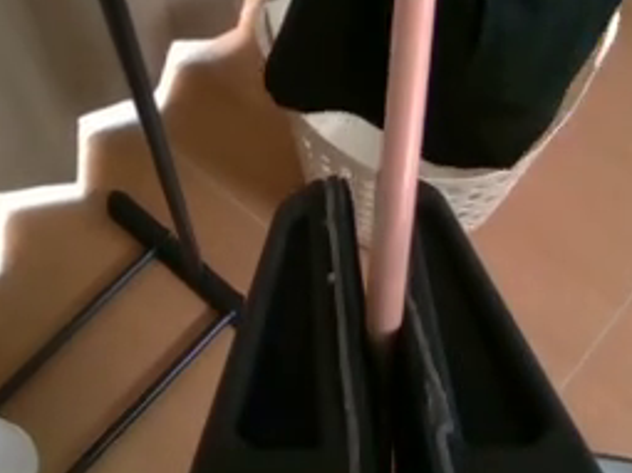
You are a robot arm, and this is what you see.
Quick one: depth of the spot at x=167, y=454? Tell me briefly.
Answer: I'd say 1.15m.
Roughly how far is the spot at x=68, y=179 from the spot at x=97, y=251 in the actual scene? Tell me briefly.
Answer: Roughly 0.14m.
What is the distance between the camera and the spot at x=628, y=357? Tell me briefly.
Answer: Depth: 1.23m.
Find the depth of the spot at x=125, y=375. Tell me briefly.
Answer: Roughly 1.19m.
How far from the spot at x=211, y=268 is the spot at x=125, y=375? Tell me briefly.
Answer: My estimate is 0.21m.
